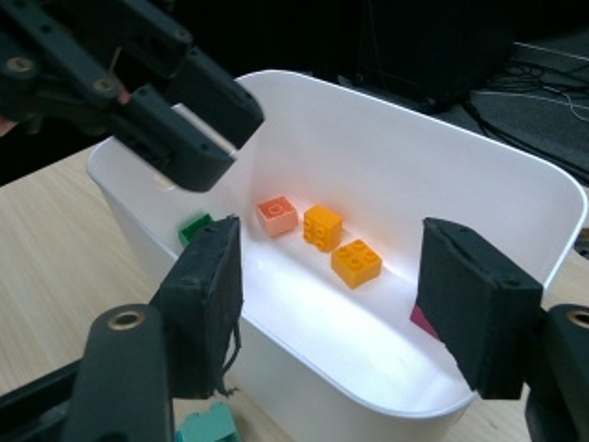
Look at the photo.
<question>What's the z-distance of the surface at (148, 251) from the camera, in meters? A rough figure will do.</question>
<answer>Approximately 0.23 meters</answer>
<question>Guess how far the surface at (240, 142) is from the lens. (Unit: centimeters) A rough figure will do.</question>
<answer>Approximately 18 centimeters</answer>
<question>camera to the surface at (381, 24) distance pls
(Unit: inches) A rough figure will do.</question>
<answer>Approximately 66 inches</answer>
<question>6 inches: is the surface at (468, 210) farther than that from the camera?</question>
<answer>Yes</answer>
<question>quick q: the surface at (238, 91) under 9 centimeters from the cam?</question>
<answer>No</answer>
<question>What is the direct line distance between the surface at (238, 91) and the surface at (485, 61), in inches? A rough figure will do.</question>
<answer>Approximately 79 inches</answer>
